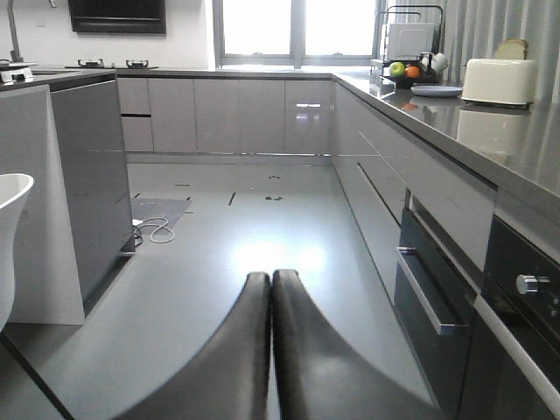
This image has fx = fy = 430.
Which one is more in the foreground, the oven @ 517,305 or the spot at 80,103?
Answer: the oven @ 517,305
Please report the distance between the lens and the spot at 465,267. In meters, please.
Answer: roughly 0.94 metres
If you measured from the camera, how much farther would the spot at 156,120 be than the spot at 80,370 (meters)?
Answer: roughly 2.33 metres
The spot at 157,372 — depth (meters)?
Answer: roughly 1.37 metres
Which is closer to where the photo was taken from, the spot at 383,377 or the spot at 85,369?
Answer: the spot at 383,377
